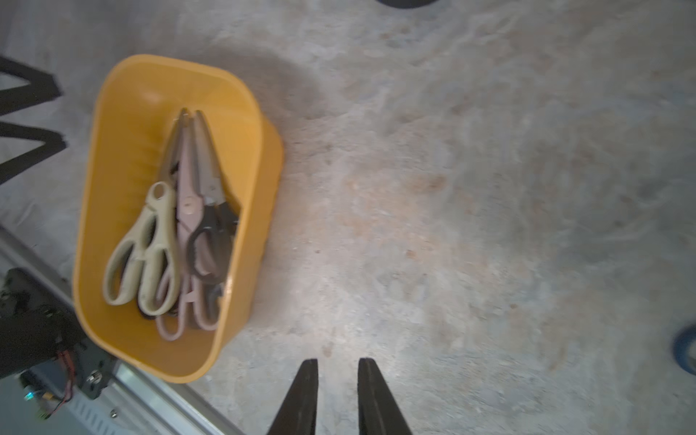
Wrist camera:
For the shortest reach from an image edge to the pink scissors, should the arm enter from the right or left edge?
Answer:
left
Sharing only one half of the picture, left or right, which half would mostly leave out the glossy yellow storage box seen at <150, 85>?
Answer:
right
